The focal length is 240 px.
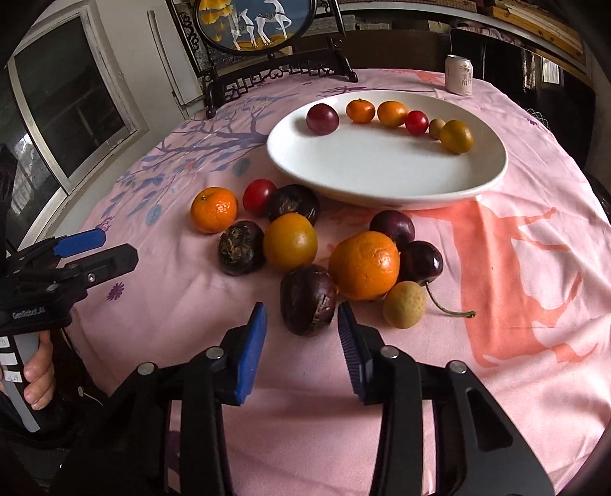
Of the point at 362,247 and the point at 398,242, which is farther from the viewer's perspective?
the point at 398,242

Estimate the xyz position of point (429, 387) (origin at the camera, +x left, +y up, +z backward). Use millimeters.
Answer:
(-44, -48, -63)

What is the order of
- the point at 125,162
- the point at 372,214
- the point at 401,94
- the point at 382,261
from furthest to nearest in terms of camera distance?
1. the point at 125,162
2. the point at 401,94
3. the point at 372,214
4. the point at 382,261

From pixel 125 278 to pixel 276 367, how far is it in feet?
0.630

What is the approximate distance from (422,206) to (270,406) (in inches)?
6.16

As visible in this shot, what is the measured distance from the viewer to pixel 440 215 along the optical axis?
16.2 centimetres

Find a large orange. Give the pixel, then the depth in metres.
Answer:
[365, 265], 0.116 metres

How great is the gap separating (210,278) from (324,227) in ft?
0.319

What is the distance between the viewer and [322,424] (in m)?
0.095

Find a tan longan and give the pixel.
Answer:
[404,310]

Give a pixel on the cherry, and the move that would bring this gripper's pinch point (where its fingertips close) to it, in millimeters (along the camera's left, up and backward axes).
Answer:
(422, 263), offset (-65, 29, 12)

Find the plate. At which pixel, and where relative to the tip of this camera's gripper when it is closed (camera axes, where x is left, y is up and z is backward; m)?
(382,172), offset (-0.072, 0.107, -0.071)

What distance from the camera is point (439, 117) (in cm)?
23.5

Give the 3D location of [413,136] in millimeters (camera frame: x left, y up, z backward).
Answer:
(-131, 133, -231)

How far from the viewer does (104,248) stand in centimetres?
24.9

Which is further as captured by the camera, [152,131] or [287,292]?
[152,131]

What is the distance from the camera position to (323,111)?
244 mm

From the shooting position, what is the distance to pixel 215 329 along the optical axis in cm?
14.4

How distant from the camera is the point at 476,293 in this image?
118 millimetres

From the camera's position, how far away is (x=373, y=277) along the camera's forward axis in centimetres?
11.5

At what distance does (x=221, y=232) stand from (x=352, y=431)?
184 mm
